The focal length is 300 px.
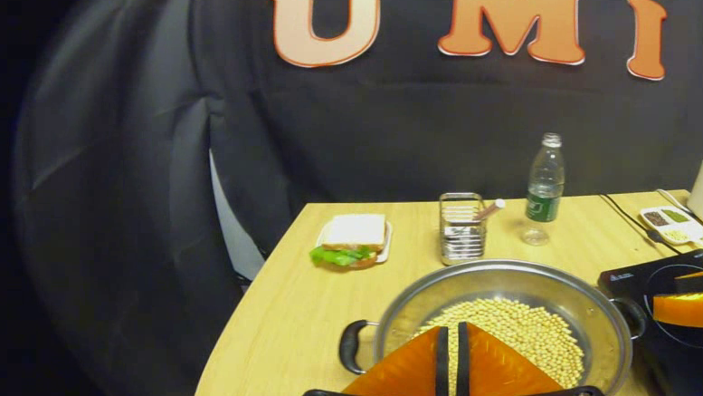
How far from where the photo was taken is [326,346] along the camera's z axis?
0.34m

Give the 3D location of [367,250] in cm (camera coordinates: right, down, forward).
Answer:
(2.5, 10.0, 48.2)

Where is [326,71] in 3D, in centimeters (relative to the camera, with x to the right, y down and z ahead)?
(-8.3, -35.3, 66.6)

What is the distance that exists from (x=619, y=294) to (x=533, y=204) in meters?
0.24

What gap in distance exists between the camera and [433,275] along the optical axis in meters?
0.34

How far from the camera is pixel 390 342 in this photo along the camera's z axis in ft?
0.91

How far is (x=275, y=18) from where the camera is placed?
0.61 meters

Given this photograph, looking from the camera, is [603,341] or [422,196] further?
[422,196]

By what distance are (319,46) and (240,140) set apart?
14.48 inches

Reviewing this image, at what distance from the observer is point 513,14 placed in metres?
0.45

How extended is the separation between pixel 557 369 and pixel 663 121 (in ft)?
2.72

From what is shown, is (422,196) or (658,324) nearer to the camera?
(658,324)

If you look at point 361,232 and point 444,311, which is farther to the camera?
point 361,232

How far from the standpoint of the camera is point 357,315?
39.1 centimetres

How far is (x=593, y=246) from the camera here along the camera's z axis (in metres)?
0.39

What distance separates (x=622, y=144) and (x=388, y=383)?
2.827 feet

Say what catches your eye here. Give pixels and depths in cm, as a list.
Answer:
- counter [288,310]: 41.8 cm
- pot [495,282]: 33.8 cm

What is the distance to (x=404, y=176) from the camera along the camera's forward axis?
0.77 meters
